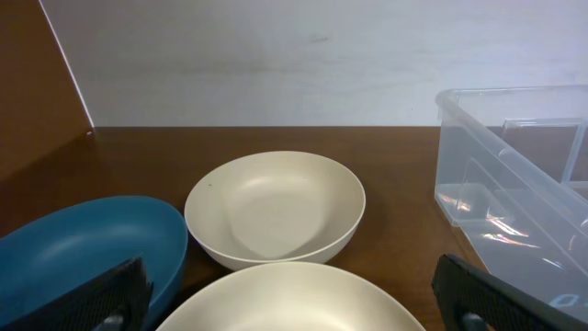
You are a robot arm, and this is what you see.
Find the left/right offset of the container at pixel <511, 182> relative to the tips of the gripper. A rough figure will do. Best guess: 0.17 meters right.
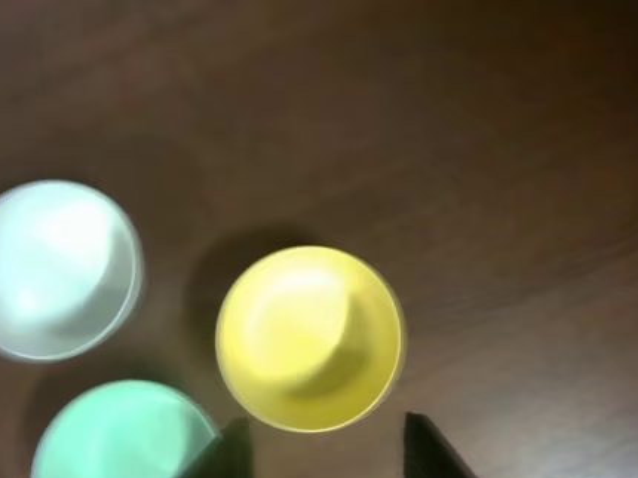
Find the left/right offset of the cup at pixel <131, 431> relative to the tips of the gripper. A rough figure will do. Best guess: 0.13 meters left.
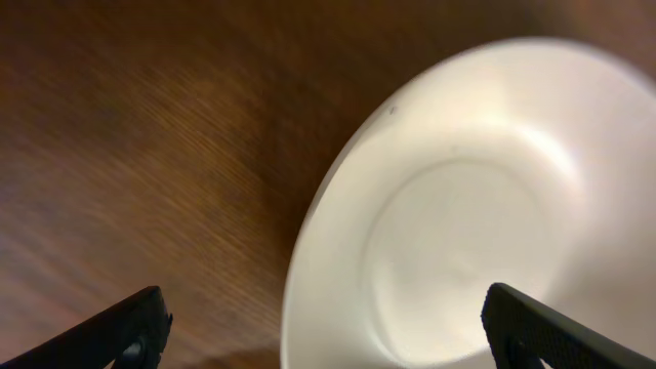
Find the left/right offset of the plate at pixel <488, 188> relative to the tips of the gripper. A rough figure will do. Best guess: 0.09 meters right.
